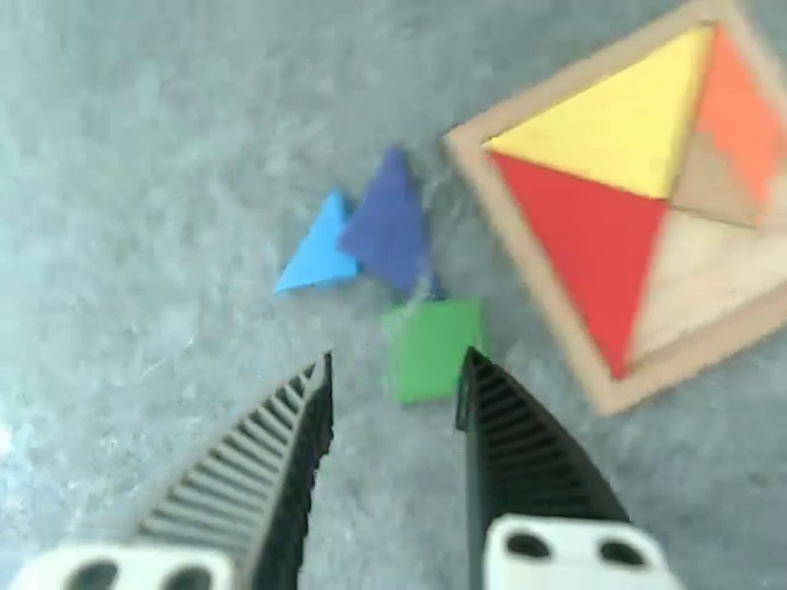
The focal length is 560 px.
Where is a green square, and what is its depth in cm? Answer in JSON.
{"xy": [429, 348], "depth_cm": 19.0}
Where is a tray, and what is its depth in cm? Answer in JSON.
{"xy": [726, 346], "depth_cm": 20.0}
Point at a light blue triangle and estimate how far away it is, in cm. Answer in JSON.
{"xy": [317, 243], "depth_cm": 19.8}
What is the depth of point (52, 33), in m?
0.21
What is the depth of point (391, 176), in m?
0.20
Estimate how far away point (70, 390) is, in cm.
20.8
